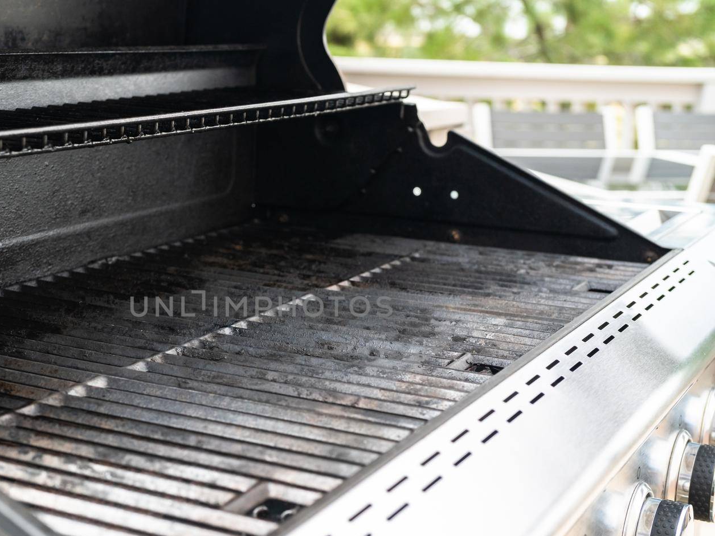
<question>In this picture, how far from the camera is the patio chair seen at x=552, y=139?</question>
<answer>495 cm or so.</answer>
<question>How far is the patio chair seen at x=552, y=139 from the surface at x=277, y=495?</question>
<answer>About 369 cm.</answer>
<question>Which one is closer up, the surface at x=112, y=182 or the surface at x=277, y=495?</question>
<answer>The surface at x=277, y=495 is nearer.</answer>
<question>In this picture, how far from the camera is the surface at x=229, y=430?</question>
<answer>Close to 160 cm.</answer>
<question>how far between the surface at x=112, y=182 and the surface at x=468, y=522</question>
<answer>It comes to 105 cm.</answer>
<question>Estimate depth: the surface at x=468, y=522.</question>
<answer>That's 143 cm.</answer>
